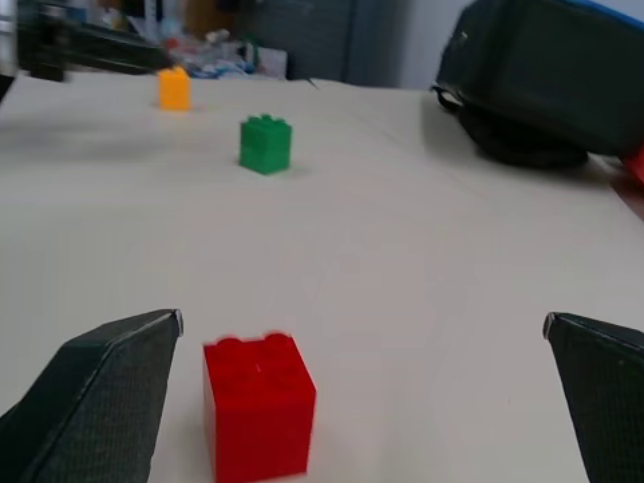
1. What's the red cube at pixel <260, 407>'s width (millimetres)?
Just about 28 mm.
